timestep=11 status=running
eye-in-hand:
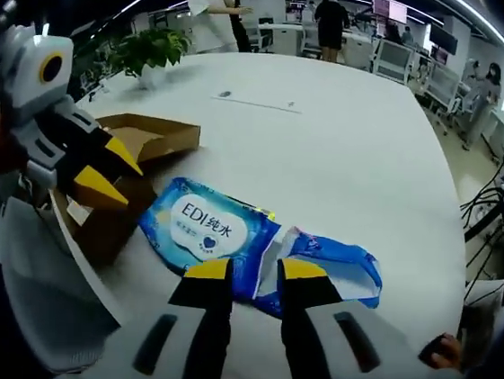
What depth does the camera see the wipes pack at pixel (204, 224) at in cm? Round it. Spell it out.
twenty-four centimetres

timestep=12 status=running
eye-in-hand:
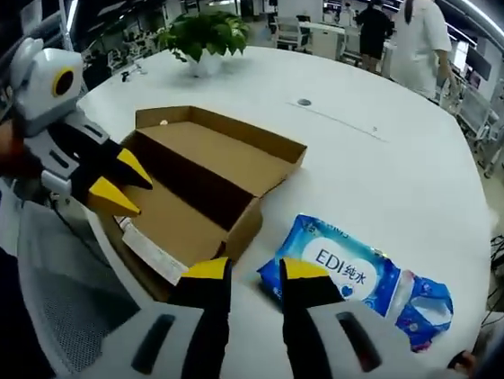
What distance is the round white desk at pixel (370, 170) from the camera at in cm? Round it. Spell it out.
thirty-three centimetres

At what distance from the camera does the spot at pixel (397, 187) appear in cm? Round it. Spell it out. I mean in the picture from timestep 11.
twenty-eight centimetres

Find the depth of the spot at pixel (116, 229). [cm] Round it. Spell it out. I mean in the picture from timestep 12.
twenty-three centimetres

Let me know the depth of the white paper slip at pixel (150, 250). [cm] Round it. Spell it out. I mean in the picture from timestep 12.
twenty centimetres

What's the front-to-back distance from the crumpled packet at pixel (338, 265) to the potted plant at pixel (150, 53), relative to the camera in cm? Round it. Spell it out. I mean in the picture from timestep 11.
thirty-seven centimetres

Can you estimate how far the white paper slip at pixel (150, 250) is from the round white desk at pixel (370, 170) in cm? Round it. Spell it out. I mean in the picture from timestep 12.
forty centimetres

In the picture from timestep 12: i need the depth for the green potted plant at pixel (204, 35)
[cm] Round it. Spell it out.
forty-nine centimetres

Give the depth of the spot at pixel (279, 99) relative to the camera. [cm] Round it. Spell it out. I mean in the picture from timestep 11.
forty-nine centimetres

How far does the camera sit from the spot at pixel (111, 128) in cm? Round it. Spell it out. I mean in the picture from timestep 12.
fifty-one centimetres

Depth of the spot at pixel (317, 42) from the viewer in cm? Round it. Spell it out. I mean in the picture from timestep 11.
two hundred twenty centimetres

